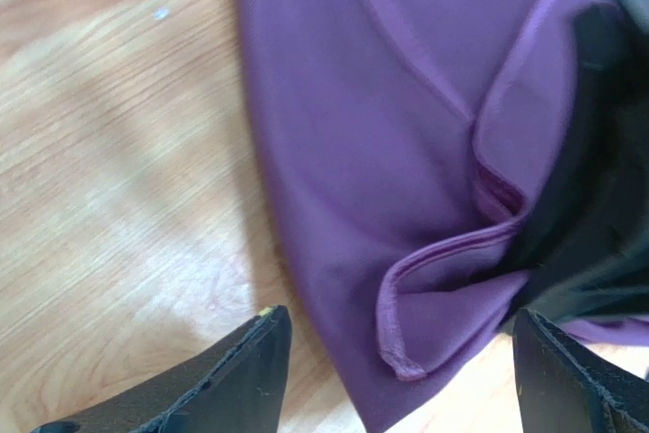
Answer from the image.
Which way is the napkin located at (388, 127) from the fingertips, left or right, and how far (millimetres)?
I'd say 6 millimetres to the left.
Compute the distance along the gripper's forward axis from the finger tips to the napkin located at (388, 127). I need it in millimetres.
101 millimetres more.
